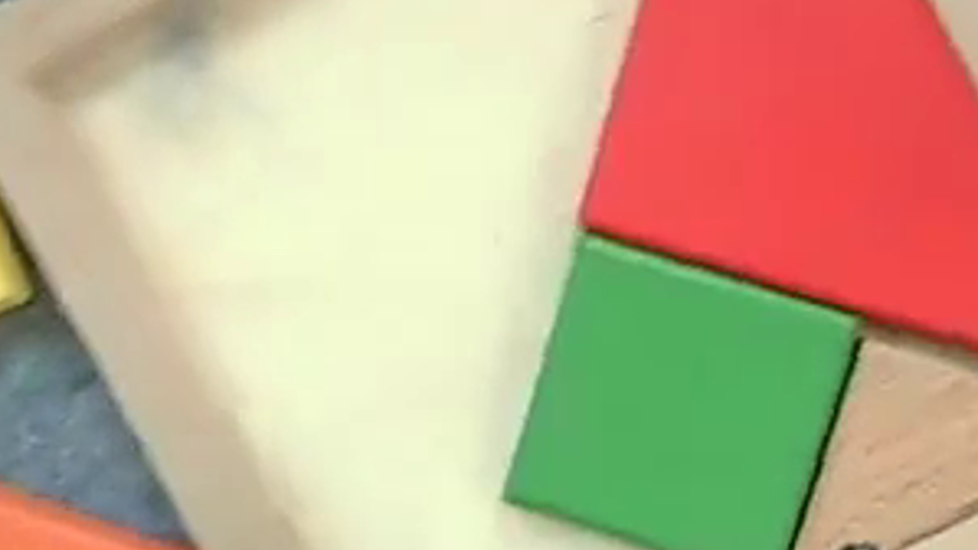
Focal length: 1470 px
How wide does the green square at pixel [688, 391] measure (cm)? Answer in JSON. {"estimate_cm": 3.6}
